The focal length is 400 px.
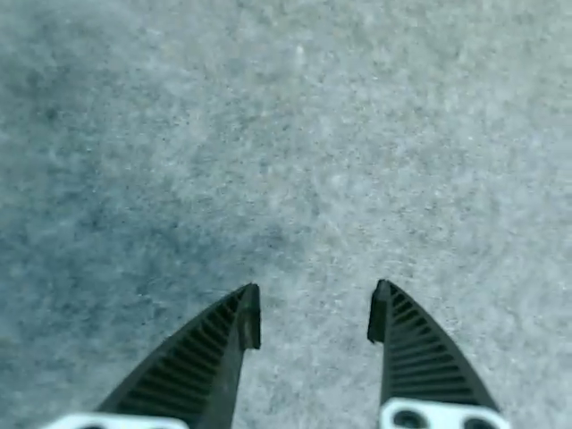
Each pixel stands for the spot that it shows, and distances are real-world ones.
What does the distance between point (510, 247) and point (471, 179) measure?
36 millimetres

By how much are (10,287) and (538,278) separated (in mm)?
220

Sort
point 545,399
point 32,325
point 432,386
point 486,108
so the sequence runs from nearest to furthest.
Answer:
point 432,386
point 32,325
point 545,399
point 486,108

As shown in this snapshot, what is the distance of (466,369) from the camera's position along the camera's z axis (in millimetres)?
88

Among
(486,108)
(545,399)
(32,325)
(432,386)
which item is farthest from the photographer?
(486,108)

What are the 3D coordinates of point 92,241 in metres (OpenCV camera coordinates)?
(-0.079, 0.010, 0.157)

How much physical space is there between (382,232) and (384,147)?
0.135ft

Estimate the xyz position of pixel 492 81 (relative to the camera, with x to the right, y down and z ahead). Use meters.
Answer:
(0.102, -0.069, 0.210)

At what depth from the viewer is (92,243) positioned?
6.19 inches

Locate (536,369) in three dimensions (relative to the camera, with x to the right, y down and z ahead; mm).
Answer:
(105, 67, 175)

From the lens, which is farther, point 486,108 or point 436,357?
point 486,108

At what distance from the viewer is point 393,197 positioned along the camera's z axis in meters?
0.183

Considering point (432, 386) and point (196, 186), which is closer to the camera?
point (432, 386)

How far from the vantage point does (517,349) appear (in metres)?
0.176

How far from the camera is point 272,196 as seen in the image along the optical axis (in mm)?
174

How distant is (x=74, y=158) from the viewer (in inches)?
6.45

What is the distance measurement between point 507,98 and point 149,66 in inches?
6.93

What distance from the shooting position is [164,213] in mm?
165

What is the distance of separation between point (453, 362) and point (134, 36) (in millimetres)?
180

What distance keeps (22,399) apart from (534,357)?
0.203m

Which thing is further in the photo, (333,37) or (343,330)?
(333,37)

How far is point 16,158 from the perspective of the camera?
0.160 m

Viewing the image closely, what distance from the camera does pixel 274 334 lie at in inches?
6.32
